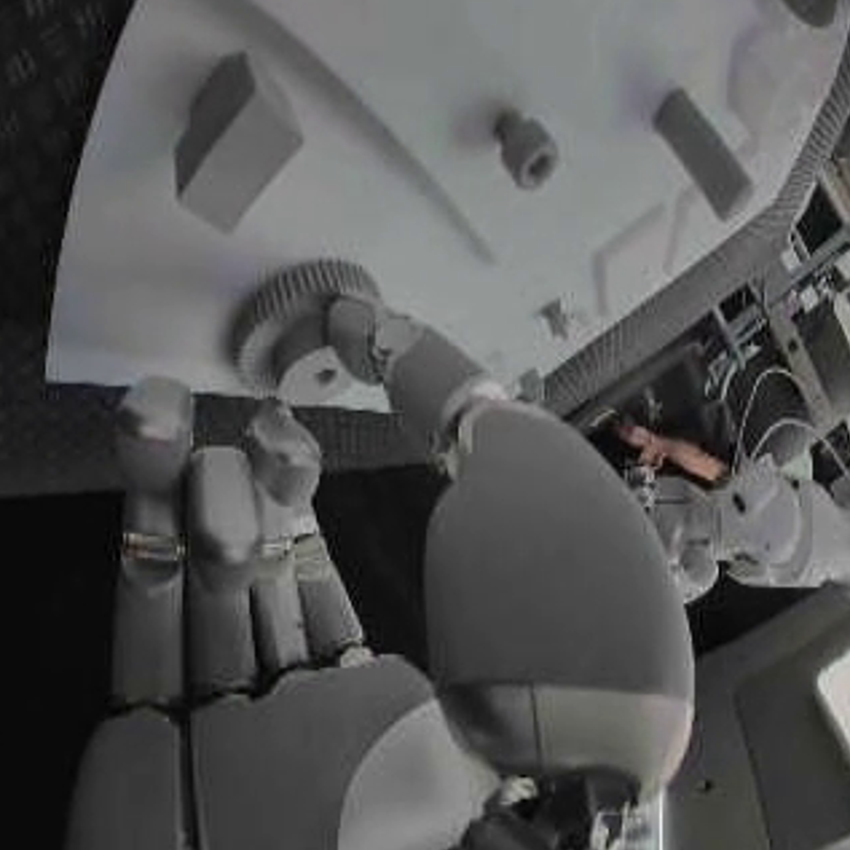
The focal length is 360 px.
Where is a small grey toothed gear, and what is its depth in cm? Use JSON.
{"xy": [301, 293], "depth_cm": 10.5}
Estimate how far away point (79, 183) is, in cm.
5.7
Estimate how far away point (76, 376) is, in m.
0.10
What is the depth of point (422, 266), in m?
0.13
